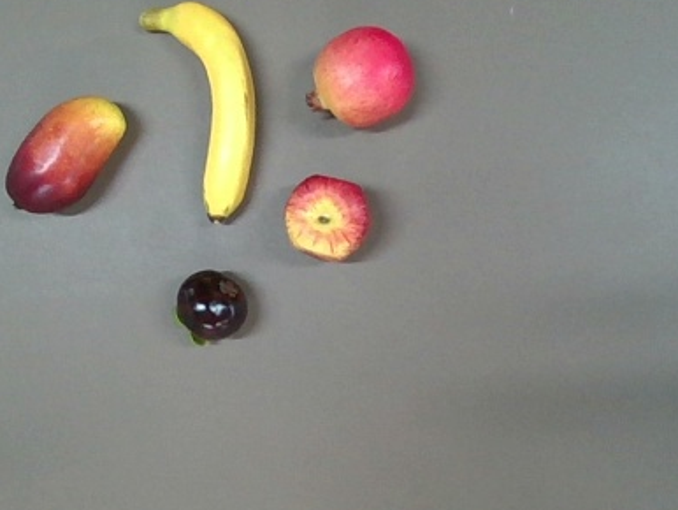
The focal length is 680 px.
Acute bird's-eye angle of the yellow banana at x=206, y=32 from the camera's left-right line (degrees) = 70°
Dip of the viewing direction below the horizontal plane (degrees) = 86°
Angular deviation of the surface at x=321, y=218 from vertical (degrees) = 85°
